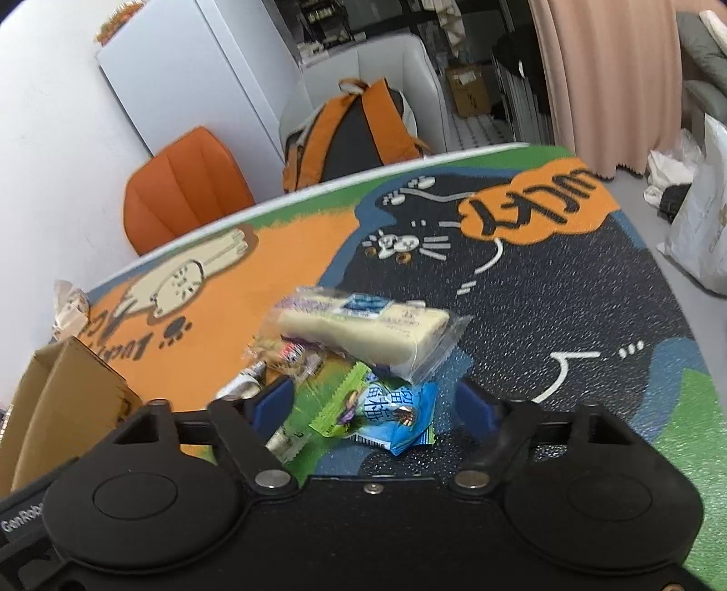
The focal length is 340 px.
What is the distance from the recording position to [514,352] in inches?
7.25

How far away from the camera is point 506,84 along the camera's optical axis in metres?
1.309

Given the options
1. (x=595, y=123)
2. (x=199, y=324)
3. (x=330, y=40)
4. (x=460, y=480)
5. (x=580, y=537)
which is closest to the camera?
(x=580, y=537)

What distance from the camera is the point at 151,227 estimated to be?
97.2 centimetres

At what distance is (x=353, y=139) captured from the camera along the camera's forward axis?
653 mm

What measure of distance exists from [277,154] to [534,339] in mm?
1070

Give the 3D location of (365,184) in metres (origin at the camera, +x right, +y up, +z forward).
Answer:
(-0.009, 0.142, 0.404)

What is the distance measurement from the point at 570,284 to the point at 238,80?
1084 mm

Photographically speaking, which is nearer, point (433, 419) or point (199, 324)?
point (433, 419)

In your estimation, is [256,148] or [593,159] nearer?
[256,148]

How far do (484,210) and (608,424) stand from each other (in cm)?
24.5

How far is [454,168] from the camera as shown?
1.174 ft

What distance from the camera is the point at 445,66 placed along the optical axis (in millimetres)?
2296

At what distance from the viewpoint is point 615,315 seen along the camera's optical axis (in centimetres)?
17.0

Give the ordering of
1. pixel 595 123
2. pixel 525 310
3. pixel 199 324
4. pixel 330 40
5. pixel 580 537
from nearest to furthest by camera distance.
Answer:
pixel 580 537, pixel 525 310, pixel 199 324, pixel 595 123, pixel 330 40

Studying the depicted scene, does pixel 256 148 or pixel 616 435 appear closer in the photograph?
pixel 616 435

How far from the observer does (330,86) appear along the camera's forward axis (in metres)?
0.746

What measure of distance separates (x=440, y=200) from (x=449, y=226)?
0.047 m

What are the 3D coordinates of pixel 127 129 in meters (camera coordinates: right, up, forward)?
(-0.933, 0.646, 0.920)

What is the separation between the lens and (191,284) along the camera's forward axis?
1.315 ft

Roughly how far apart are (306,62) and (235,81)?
72.8cm

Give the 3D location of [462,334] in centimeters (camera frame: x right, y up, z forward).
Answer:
(5.2, -2.0, 19.2)

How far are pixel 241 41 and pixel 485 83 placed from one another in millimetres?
2096
